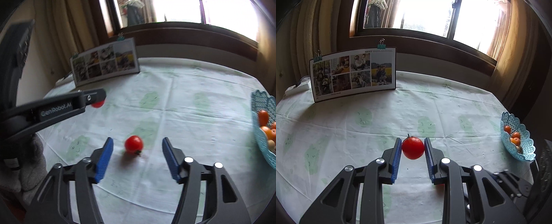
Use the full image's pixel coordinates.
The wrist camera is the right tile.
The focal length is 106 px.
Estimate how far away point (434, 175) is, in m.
0.069
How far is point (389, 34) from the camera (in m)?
0.596
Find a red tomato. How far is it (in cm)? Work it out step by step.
Pixel: (413, 148)
Opposite edges: (406, 157), (419, 138)
Size in pixels = sqrt((419 - 406)**2 + (157 - 138)**2) = 23 px
Real size ~ 2.7 cm
Depth = focal length * real size / size in pixels = 106 * 2.7 / 23 = 12.4 cm
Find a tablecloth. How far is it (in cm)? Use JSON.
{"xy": [379, 117], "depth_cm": 24.8}
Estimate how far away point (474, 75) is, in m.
0.728
